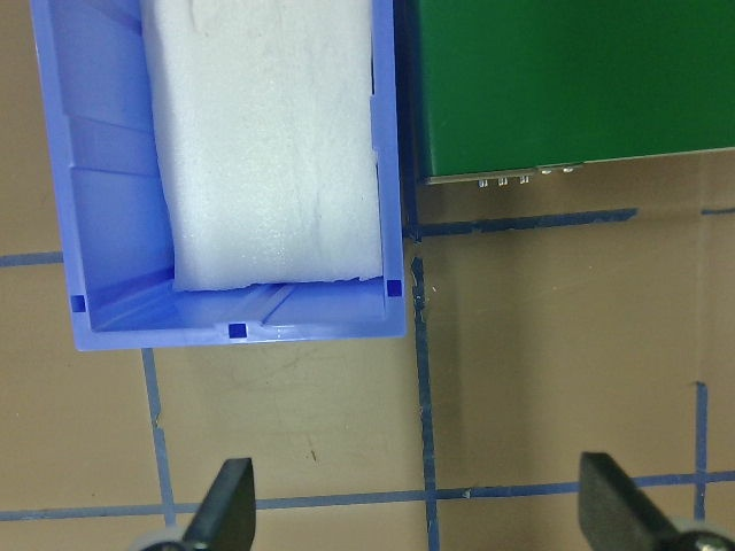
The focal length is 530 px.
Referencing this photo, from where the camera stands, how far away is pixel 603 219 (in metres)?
0.442

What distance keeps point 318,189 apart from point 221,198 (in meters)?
0.076

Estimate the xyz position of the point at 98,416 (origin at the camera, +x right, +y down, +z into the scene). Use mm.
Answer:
(-245, 125, 479)

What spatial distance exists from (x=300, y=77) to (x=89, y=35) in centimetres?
14.0

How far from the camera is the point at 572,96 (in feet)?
1.170

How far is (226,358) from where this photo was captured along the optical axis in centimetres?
46.8

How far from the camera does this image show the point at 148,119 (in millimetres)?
406

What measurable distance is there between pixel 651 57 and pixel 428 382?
297 mm

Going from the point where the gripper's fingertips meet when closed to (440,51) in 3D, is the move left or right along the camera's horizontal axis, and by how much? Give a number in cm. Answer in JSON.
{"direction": "right", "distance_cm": 3.4}

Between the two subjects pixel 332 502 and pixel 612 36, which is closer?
pixel 612 36

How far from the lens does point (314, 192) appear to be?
408mm

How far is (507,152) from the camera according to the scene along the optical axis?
0.363m

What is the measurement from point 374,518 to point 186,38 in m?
0.433

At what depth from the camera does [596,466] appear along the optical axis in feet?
0.440

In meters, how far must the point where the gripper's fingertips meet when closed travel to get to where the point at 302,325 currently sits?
0.169

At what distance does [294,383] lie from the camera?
0.470 meters

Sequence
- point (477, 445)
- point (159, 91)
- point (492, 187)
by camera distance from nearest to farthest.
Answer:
point (159, 91)
point (492, 187)
point (477, 445)

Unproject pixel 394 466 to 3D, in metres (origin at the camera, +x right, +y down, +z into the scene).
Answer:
(0.022, 0.170, 0.480)

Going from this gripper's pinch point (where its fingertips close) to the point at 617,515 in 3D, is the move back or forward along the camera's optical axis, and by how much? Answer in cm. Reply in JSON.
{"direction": "back", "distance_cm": 3.9}

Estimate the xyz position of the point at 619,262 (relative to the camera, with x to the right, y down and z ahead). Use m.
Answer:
(0.209, -0.013, 0.447)

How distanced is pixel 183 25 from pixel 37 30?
0.373ft

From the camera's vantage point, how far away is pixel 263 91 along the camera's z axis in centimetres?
39.8

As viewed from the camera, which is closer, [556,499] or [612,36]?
[612,36]

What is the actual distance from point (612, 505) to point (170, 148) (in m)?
0.382

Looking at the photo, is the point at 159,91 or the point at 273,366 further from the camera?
the point at 273,366

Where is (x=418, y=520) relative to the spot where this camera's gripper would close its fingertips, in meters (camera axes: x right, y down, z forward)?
(0.032, 0.165, 0.327)

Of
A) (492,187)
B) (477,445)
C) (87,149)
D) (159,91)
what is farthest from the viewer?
(477,445)
